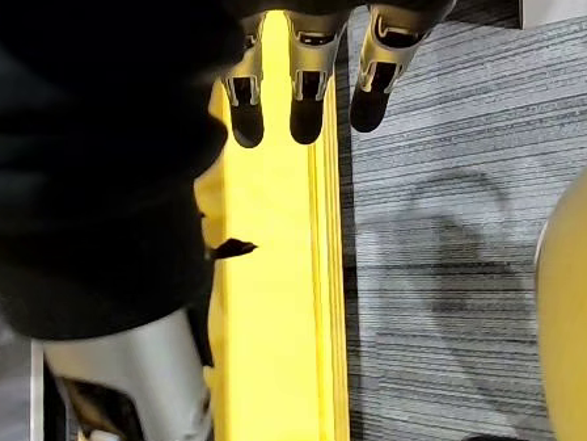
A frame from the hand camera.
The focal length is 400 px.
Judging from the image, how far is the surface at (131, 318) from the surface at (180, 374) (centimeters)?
1.7
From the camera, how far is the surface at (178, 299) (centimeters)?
7.2
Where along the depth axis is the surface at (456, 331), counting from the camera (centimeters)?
50.5
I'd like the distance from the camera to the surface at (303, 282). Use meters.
0.401
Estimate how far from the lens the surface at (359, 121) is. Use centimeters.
15.7
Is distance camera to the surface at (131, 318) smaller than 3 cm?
no
